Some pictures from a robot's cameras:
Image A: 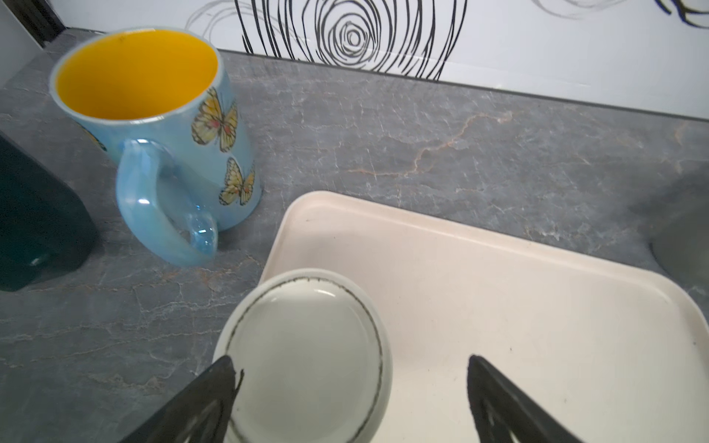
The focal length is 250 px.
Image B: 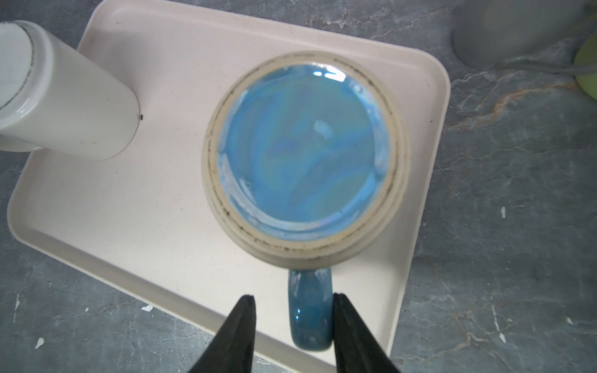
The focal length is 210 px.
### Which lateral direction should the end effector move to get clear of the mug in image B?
right

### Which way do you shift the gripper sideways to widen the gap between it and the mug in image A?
right

